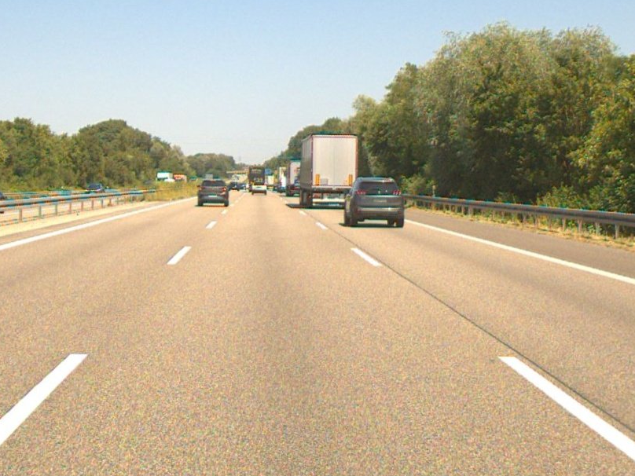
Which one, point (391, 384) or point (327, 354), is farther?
point (327, 354)

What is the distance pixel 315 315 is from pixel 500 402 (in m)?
5.53

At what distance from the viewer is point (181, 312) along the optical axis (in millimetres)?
14548

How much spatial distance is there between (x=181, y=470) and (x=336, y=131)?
6273cm

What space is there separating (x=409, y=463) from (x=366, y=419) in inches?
44.3

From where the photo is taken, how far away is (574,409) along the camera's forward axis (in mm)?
8766

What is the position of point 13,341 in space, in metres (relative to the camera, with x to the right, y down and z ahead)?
(-2.83, 0.91, 11.81)

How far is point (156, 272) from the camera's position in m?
20.2

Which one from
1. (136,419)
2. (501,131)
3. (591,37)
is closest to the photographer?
(136,419)

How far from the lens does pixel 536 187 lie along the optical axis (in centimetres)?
6066

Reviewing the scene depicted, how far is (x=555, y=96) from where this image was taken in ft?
184

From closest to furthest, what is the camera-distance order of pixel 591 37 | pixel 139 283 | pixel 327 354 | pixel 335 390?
1. pixel 335 390
2. pixel 327 354
3. pixel 139 283
4. pixel 591 37

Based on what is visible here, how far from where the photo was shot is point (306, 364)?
10.7m

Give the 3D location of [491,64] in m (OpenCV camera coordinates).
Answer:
(9.82, -9.34, 71.49)

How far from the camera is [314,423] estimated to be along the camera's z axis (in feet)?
26.6

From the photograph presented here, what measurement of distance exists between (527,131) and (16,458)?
58234 mm

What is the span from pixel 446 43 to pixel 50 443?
2666 inches

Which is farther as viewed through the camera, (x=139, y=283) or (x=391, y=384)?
(x=139, y=283)

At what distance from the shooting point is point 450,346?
39.5ft

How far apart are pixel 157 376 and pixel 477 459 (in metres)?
3.50

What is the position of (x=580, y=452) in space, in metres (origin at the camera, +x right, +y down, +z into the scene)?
(1.50, 1.16, 7.34)

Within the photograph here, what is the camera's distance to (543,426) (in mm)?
8169

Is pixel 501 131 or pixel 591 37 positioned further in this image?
pixel 591 37
